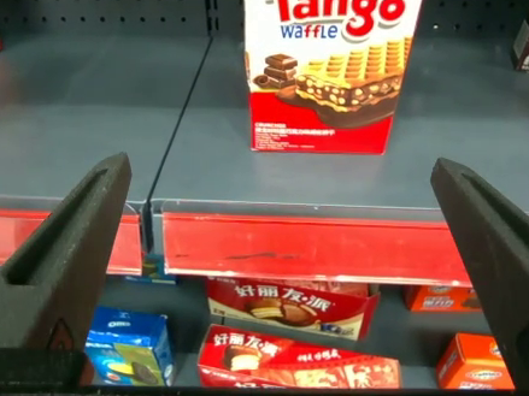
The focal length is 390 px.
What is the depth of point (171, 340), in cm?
61.9
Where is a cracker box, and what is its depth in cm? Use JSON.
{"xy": [331, 11], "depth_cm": 22.9}
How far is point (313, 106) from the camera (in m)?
0.271
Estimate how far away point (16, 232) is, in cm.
26.4
